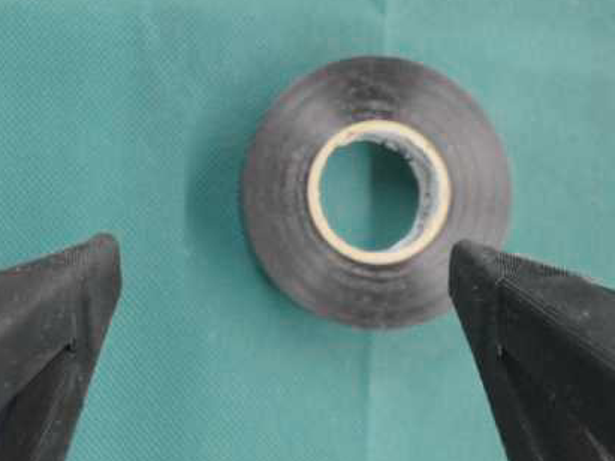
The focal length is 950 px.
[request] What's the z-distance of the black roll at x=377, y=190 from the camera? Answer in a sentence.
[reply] Relative to the camera, the black roll at x=377, y=190 sits at a depth of 0.266 meters.
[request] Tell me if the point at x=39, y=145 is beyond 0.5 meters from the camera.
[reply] No
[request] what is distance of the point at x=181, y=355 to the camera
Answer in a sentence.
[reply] The point at x=181, y=355 lies at roughly 0.255 meters from the camera.
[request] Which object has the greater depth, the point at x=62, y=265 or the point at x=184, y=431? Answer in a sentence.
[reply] When the point at x=62, y=265 and the point at x=184, y=431 are compared by camera distance, the farther is the point at x=184, y=431.
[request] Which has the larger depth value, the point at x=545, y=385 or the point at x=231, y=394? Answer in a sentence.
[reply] For the point at x=545, y=385 versus the point at x=231, y=394, the deeper object is the point at x=231, y=394.
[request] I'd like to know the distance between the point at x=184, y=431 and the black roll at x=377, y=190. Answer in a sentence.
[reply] In the real scene, the point at x=184, y=431 and the black roll at x=377, y=190 are separated by 0.084 meters, point to point.
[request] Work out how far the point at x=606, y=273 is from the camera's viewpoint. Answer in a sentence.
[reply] The depth at the point at x=606, y=273 is 0.274 meters.
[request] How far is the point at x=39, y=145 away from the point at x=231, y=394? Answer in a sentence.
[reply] In the real scene, the point at x=39, y=145 and the point at x=231, y=394 are separated by 0.084 meters, point to point.
